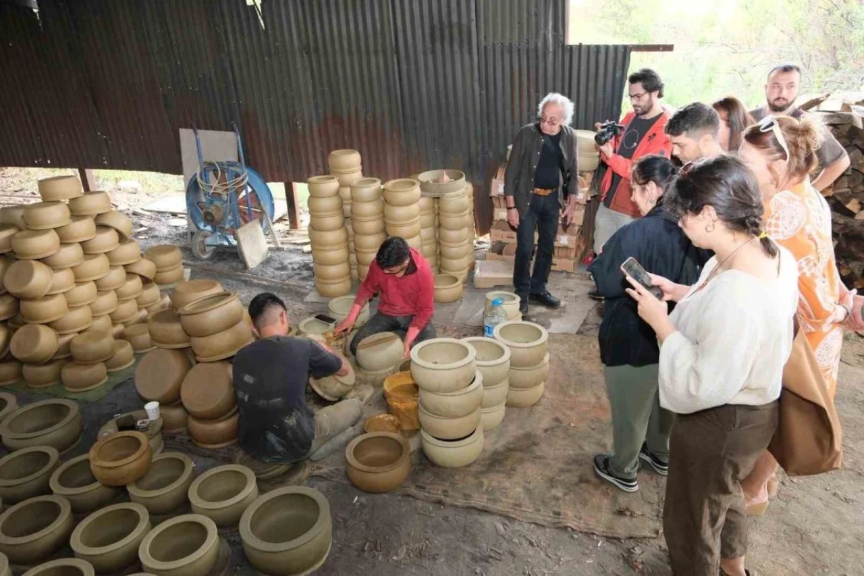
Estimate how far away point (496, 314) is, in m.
5.113
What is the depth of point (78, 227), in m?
5.117
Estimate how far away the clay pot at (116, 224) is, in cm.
551.6
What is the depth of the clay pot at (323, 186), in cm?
605.1
